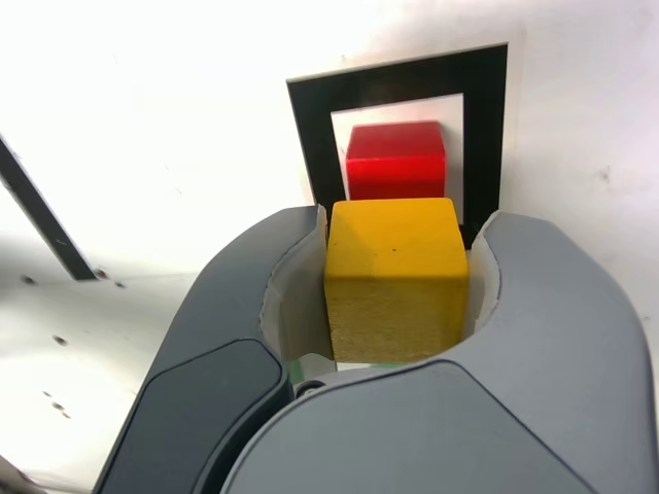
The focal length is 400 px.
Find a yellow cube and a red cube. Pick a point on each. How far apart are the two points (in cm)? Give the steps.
Yellow cube: pixel (396, 273), depth ≈ 11.0 cm
Red cube: pixel (394, 160), depth ≈ 16.3 cm
Offset in the image plane ≈ 4.3 cm
Depth offset = 16.3 − 11.0 = 5.3 cm
Total distance = √(offset in the image plane² + depth offset²) = √(4.3² + 5.3²) = 6.8 cm
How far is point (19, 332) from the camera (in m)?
0.34
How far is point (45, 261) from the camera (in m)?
0.28
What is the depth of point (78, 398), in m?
0.39
